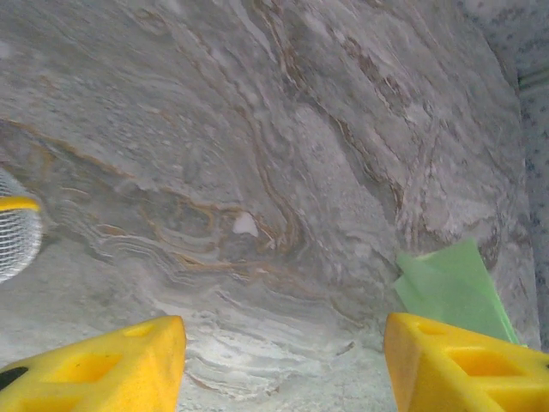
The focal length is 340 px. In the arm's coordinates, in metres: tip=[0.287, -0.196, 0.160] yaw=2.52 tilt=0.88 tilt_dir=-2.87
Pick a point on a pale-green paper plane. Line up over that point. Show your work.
Pale-green paper plane: pixel (450, 287)
Spot straight below the gripper: (141, 301)
Offset right in the image ≈ 0.284 m
Offset up in the image ≈ 0.003 m
Image right, in the arm's axes = (cos(yaw), sin(yaw)) = (cos(2.52), sin(2.52)) = (-0.813, 0.582)
Image up, in the arm's axes = (-sin(yaw), cos(yaw)) = (-0.582, -0.813)
Move = offset right * image right + offset up * image up = 0.284 * (-0.813, 0.582) + 0.003 * (-0.582, -0.813) = (-0.233, 0.163) m
Goal = tip + move = (0.287, -0.196) + (-0.233, 0.163) = (0.054, -0.033) m
Length of the move = sqrt((-0.233)^2 + 0.163^2) = 0.284 m
Lined up before moving (within 0.02 m)? 0.284 >= 0.02, so no
